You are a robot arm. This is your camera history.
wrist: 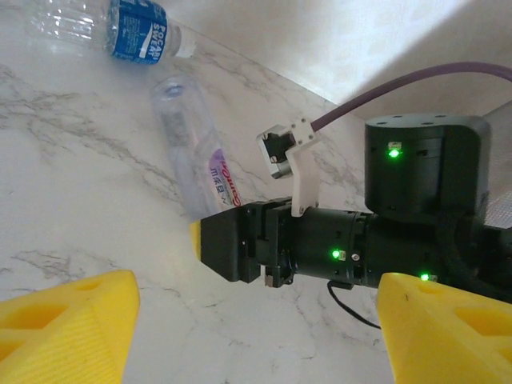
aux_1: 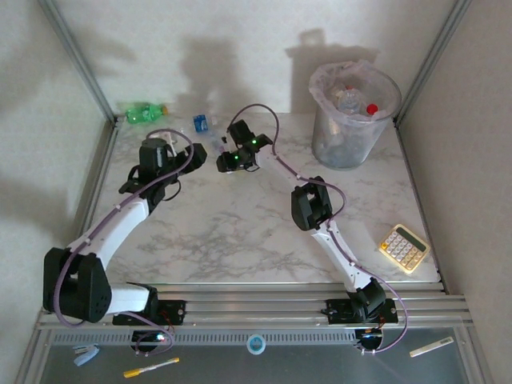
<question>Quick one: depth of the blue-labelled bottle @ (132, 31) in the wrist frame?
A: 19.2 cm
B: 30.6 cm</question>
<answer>B: 30.6 cm</answer>
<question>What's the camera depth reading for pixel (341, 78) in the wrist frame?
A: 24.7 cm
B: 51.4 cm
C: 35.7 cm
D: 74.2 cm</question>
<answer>B: 51.4 cm</answer>
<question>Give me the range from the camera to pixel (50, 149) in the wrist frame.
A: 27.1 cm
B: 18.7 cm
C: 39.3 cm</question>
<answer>A: 27.1 cm</answer>
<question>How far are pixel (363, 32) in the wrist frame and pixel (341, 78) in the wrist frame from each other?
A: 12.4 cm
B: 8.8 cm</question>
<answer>B: 8.8 cm</answer>
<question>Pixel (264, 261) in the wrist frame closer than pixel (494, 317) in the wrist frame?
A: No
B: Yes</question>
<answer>A: No</answer>
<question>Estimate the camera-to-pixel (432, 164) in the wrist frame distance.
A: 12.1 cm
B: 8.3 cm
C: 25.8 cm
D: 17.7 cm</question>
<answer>D: 17.7 cm</answer>
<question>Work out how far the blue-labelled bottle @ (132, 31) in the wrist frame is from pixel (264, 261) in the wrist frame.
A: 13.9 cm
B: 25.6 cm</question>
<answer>B: 25.6 cm</answer>
